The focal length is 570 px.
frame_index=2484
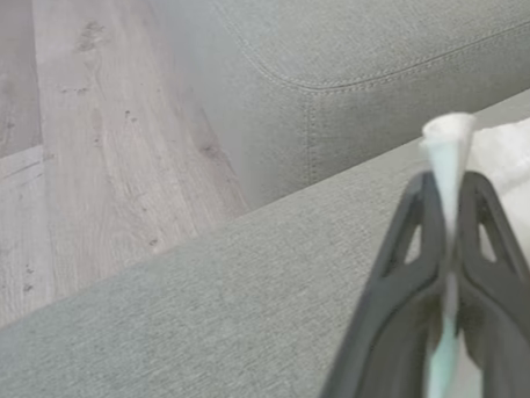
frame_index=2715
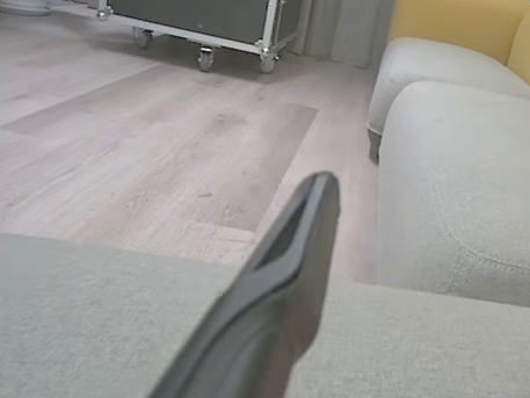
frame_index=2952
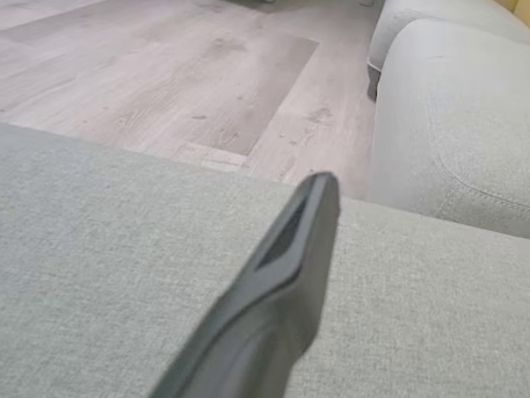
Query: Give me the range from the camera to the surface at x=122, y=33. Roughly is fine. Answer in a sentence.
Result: The surface at x=122, y=33 sits about 186 centimetres away.
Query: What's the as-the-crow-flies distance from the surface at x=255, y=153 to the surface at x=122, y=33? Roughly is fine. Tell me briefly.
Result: 77 centimetres or so.
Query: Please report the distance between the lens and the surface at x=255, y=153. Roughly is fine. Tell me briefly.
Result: 133 centimetres.
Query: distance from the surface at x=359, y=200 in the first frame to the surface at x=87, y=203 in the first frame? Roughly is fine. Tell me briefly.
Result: Best guess: 72 centimetres.
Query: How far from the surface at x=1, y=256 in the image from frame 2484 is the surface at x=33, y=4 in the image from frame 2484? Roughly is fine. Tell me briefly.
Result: Around 88 centimetres.
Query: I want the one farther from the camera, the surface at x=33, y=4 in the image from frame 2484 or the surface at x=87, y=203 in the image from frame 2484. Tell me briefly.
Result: Farther: the surface at x=33, y=4 in the image from frame 2484
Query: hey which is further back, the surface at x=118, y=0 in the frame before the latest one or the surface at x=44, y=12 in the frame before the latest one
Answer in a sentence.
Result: The surface at x=44, y=12 in the frame before the latest one is farther.
